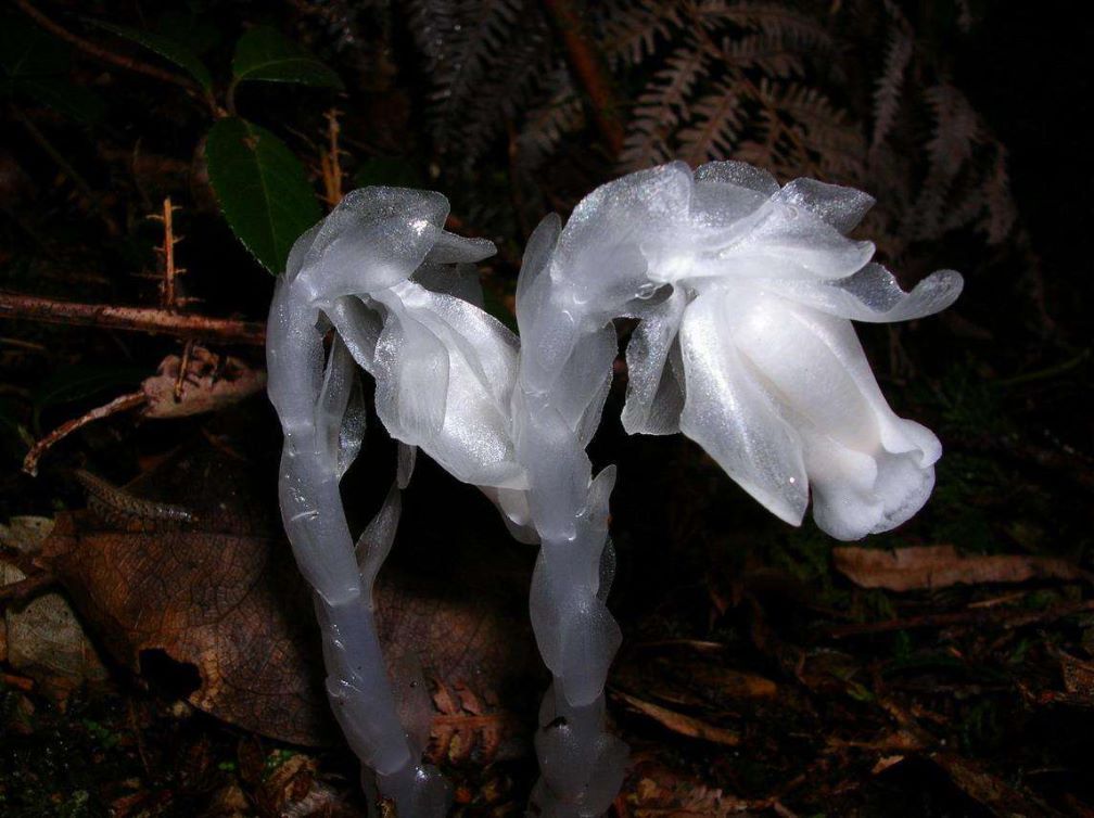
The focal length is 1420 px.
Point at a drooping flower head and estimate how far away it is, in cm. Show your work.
Pixel: (757, 332)
Endpoints: (619, 181), (917, 510)
Size in the image = √((917 − 619)² + (510 − 181)²) = 444 px
True size ≈ 5.0 cm
Distance = focal length × true size / size in the image = 1420 × 5.0 / 444 = 16.0 cm
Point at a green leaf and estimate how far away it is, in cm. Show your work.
Pixel: (261, 189)
Endpoints: (228, 118), (283, 269)
Size in the image = √((283 − 228)² + (269 − 118)²) = 161 px
True size ≈ 2.3 cm
Distance = focal length × true size / size in the image = 1420 × 2.3 / 161 = 20.3 cm
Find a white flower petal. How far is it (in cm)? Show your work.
Pixel: (838, 417)
Endpoints: (764, 296), (902, 522)
Size in the image = √((902 − 764)² + (522 − 296)²) = 265 px
True size ≈ 3.0 cm
Distance = focal length × true size / size in the image = 1420 × 3.0 / 265 = 16.1 cm
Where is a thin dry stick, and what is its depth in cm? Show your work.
Pixel: (78, 424)
Endpoints: (23, 460), (141, 392)
Size in the image = √((141 − 23)² + (460 − 392)²) = 136 px
True size ≈ 2.0 cm
Distance = focal length × true size / size in the image = 1420 × 2.0 / 136 = 20.9 cm
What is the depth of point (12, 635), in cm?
21.2
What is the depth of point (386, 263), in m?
0.165
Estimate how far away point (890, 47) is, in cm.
29.4
